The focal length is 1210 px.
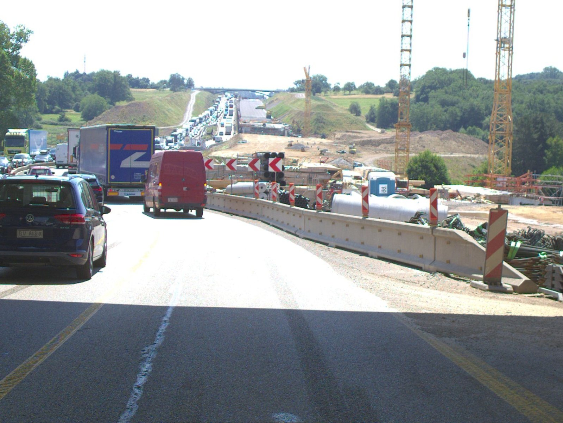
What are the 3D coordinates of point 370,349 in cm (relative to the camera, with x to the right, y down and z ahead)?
(85, 131, 1156)

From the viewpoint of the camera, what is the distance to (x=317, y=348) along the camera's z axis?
11.4m

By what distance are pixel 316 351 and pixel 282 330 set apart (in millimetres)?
1782

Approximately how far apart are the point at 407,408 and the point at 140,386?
2.11 m

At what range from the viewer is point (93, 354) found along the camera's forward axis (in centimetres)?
1089

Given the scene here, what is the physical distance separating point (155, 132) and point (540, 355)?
52.8 meters

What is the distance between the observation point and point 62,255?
17.6 metres

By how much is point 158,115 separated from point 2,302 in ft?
157

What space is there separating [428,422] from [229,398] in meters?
1.53

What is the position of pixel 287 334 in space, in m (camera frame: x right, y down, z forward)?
(0.06, 1.27, 12.60)

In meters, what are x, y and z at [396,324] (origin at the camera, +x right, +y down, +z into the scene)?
(1.30, 1.26, 13.67)

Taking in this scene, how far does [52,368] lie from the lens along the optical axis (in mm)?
10132

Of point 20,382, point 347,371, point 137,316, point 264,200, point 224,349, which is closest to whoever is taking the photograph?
point 20,382

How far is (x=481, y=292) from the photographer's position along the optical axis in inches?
703

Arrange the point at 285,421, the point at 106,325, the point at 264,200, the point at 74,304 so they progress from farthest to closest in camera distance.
the point at 264,200 > the point at 74,304 > the point at 106,325 > the point at 285,421

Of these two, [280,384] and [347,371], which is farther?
[347,371]

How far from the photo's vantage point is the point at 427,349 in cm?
1157

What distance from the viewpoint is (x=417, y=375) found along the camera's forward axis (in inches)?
390

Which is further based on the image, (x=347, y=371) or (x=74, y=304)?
(x=74, y=304)

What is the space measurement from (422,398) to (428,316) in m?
5.74

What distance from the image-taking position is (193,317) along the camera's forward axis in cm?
1415

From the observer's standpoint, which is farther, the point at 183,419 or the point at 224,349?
the point at 224,349

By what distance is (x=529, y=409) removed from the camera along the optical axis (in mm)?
8495
